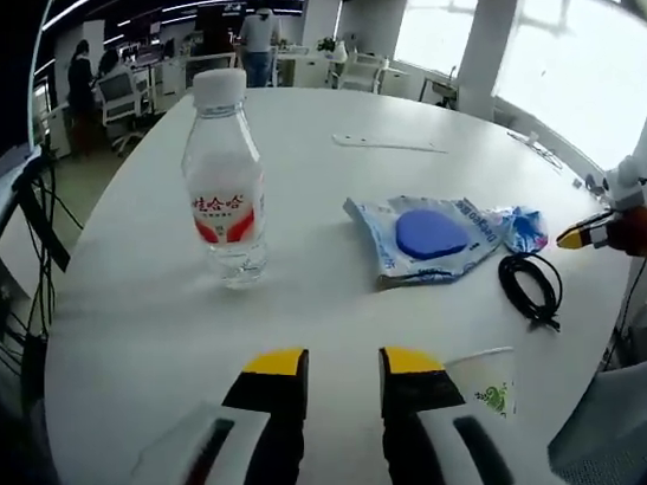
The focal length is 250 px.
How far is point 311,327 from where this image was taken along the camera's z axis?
20.0 centimetres

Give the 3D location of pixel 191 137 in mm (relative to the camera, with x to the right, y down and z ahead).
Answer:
(-80, -61, 124)

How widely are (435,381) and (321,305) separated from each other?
14.6 cm

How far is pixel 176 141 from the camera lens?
433 millimetres

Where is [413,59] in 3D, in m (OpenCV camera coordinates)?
(1.444, -3.104, 3.186)

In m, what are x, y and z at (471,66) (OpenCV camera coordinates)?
(1.747, -2.163, 2.079)

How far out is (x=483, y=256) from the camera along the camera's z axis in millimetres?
269

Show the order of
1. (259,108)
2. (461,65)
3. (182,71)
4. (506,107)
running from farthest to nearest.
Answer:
(461,65) → (506,107) → (182,71) → (259,108)

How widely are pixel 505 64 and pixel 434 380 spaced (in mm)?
3264

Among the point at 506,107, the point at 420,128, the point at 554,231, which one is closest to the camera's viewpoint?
the point at 554,231

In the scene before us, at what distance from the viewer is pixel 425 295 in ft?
0.76

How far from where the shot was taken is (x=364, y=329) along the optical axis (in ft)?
0.66

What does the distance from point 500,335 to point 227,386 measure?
261 millimetres

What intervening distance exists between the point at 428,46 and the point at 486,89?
5.031 ft

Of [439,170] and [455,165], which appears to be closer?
[439,170]

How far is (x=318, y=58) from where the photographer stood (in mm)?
2488

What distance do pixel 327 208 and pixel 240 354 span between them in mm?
203

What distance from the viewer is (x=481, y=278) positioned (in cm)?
25.5

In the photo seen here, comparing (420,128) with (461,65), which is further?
(461,65)

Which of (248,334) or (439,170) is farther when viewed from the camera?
(439,170)

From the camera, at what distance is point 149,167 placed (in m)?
0.35

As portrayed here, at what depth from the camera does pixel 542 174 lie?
65.4 centimetres

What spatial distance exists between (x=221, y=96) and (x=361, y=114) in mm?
639
